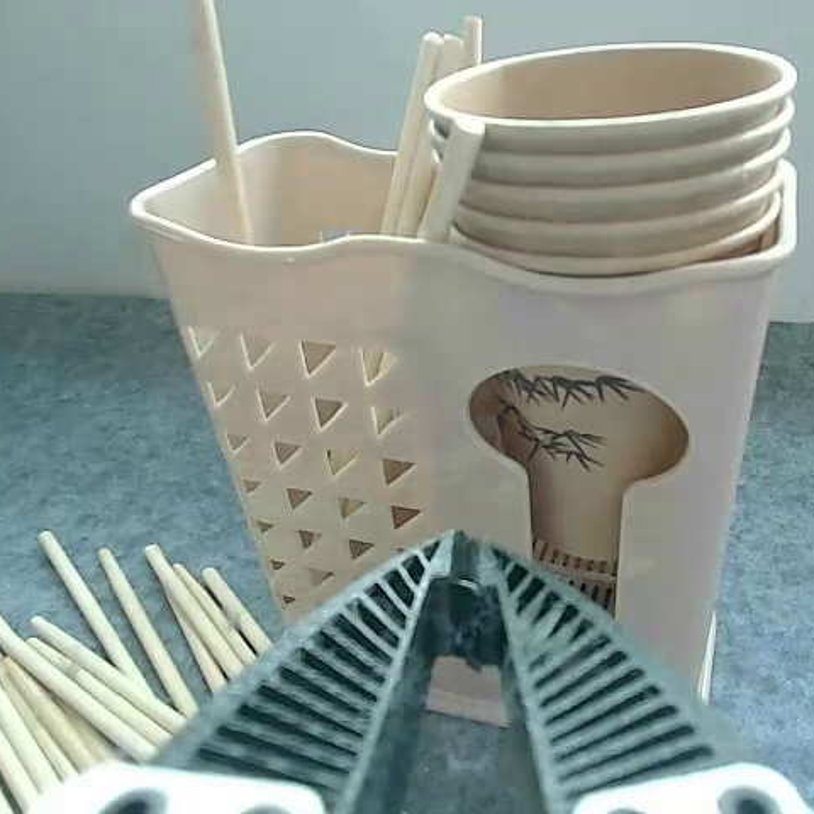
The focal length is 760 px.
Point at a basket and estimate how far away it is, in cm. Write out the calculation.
Position in the image: (348, 426)
Opposite edges: (198, 383), (745, 425)
Size in the image = √((745 - 198)² + (425 - 383)²) = 549 px
True size ≈ 13.5 cm
Depth = focal length · true size / size in the image = 760 · 13.5 / 549 = 18.7 cm
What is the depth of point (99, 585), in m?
0.295
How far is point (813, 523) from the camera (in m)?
0.310
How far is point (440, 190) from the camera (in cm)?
14.4
